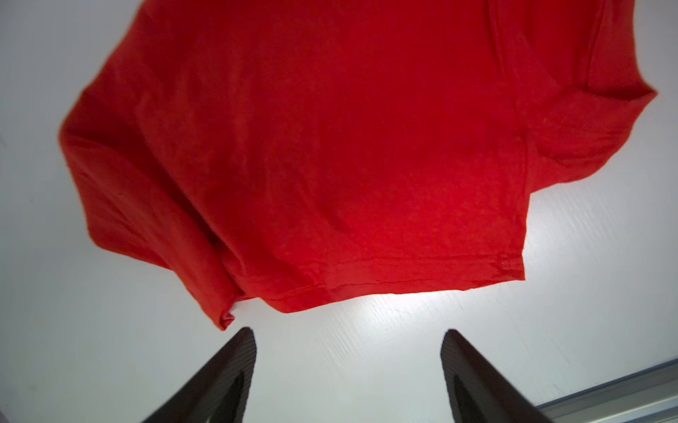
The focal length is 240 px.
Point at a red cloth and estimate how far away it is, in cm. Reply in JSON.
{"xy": [309, 152], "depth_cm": 19.6}
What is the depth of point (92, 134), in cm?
20.8
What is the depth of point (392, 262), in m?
0.201
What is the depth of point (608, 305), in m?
0.191
